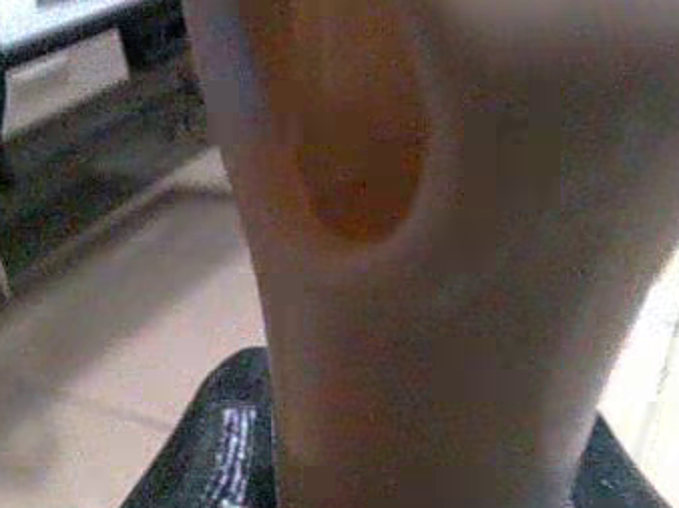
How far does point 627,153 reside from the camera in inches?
2.26

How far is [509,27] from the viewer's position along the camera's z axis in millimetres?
54

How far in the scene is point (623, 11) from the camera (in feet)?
0.18

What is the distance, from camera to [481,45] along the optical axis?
54 mm

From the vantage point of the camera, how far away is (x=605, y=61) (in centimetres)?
5.4

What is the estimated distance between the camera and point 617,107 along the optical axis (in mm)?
55

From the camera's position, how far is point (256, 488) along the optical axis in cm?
6.2

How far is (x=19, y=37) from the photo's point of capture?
89.3 centimetres

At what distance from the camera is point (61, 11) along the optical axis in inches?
38.97
